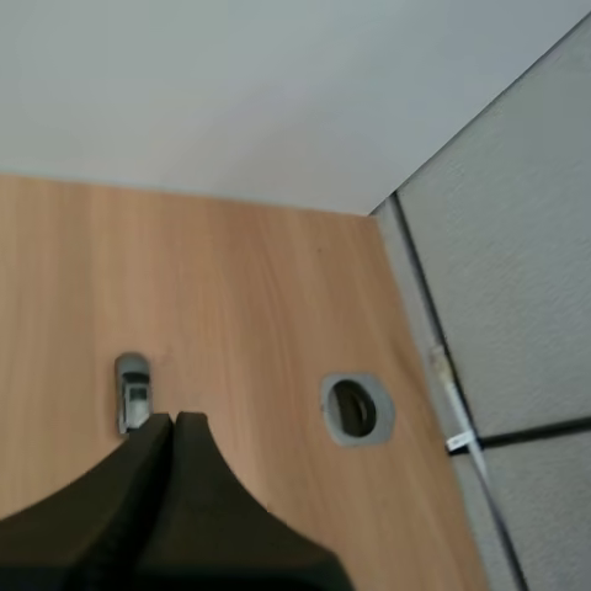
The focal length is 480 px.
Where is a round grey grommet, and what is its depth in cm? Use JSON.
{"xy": [357, 406], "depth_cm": 45.3}
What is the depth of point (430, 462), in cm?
45.9
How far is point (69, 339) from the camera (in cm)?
37.6
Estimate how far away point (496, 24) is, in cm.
34.6
